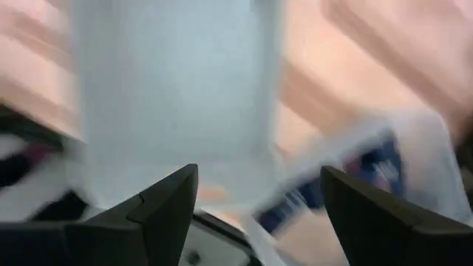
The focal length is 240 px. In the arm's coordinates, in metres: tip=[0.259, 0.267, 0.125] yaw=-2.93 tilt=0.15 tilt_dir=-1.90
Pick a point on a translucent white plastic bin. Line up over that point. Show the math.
Translucent white plastic bin: pixel (176, 58)
Going straight down, the gripper lands at: (237, 121)
Offset right in the picture ≈ -0.058 m
Offset up in the picture ≈ 0.059 m
Picture right, in the arm's axes = (cos(yaw), sin(yaw)) = (cos(-2.93), sin(-2.93)) = (-0.978, -0.210)
Picture up, in the arm's axes = (-sin(yaw), cos(yaw)) = (0.210, -0.978)
Move = offset right × picture right + offset up × picture up = -0.058 × (-0.978, -0.210) + 0.059 × (0.210, -0.978) = (0.069, -0.046) m
Target = tip + move = (0.259, 0.267) + (0.069, -0.046) = (0.328, 0.221) m
Length of the move = √(0.069² + (-0.046)²) = 0.083 m
Lined up before moving (within 0.02 m)? 0.083 ≥ 0.02, so no
